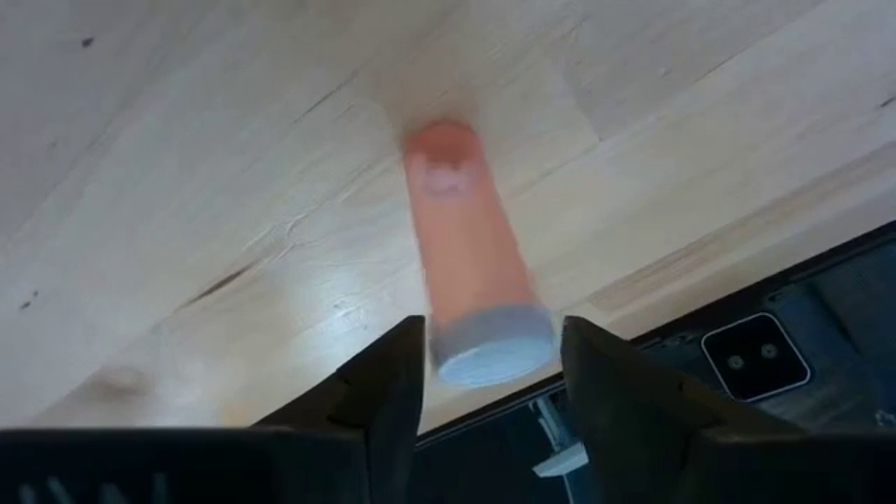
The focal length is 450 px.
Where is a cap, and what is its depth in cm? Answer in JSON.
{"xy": [489, 349], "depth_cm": 9.0}
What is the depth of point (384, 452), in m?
0.068
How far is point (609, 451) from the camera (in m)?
0.077
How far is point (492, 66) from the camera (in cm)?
10.5
